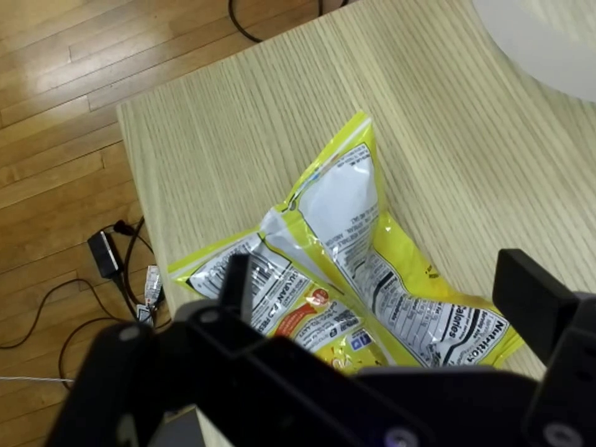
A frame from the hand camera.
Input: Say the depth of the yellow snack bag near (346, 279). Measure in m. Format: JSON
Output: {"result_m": 0.210}
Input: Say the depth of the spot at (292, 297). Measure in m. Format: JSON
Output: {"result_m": 0.214}
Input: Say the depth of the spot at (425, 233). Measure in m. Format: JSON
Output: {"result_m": 0.276}
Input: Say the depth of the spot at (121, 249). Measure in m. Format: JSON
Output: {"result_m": 1.010}
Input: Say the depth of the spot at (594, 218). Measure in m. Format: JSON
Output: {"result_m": 0.264}
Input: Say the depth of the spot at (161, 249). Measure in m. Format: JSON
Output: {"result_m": 0.297}
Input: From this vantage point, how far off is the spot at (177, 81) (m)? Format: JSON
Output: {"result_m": 0.323}
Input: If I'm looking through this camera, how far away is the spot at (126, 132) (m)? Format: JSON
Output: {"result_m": 0.319}
